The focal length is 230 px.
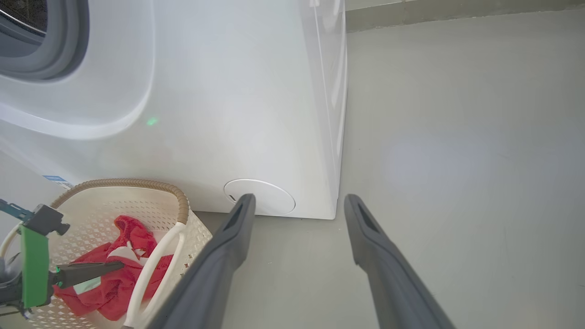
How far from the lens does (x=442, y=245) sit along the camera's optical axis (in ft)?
0.967

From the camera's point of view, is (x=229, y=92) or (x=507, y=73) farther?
(x=507, y=73)

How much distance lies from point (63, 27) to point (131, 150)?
5.68 inches

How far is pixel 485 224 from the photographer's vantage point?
0.299 m

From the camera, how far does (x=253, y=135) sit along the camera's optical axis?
21.3cm

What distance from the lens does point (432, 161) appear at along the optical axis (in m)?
0.386

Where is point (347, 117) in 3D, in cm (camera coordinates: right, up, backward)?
(12.4, 10.6, -51.1)

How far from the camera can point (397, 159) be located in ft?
1.332

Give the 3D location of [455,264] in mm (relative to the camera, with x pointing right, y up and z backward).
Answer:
(206, -129, -276)

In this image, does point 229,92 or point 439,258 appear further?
point 439,258

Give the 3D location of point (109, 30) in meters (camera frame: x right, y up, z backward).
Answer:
(-0.151, 0.109, -0.173)

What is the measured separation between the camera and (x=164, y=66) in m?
0.169

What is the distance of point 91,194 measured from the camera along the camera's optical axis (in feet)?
1.196

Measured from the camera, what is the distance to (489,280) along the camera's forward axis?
0.255m

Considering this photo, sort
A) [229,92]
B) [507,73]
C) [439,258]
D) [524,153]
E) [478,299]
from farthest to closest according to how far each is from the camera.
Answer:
[507,73] → [524,153] → [439,258] → [478,299] → [229,92]

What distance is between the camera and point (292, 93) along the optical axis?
0.548 ft

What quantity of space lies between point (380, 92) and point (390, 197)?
295mm

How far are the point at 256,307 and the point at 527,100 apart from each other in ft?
2.022

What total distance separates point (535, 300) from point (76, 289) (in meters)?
0.594

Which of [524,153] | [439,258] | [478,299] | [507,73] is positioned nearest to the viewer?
[478,299]

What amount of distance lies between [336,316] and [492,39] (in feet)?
2.535

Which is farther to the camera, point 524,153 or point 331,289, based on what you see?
point 524,153

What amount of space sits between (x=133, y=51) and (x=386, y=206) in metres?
0.366
